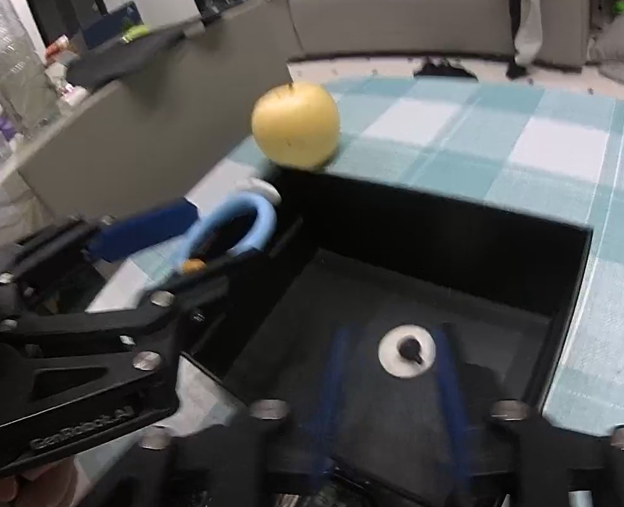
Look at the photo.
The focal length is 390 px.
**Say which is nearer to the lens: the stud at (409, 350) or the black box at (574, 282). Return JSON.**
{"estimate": "black box"}

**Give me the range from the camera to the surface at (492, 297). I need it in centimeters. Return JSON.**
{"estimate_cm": 18.8}

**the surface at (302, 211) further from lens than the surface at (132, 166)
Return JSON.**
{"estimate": false}

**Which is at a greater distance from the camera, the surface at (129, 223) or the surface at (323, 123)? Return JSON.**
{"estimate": "surface at (323, 123)"}

